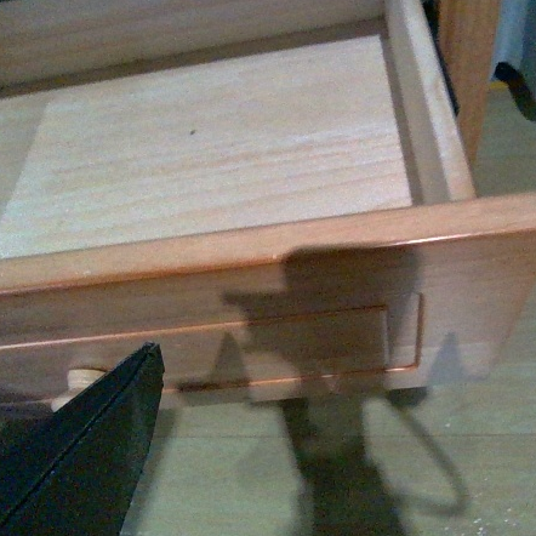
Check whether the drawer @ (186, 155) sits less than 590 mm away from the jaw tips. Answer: Yes
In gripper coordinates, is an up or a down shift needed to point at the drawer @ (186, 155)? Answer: Down
